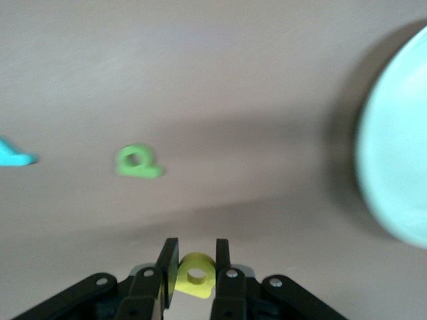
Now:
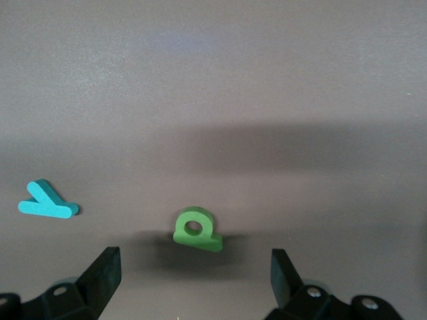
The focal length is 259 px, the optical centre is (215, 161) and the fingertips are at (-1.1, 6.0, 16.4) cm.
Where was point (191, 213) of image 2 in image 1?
[131, 147]
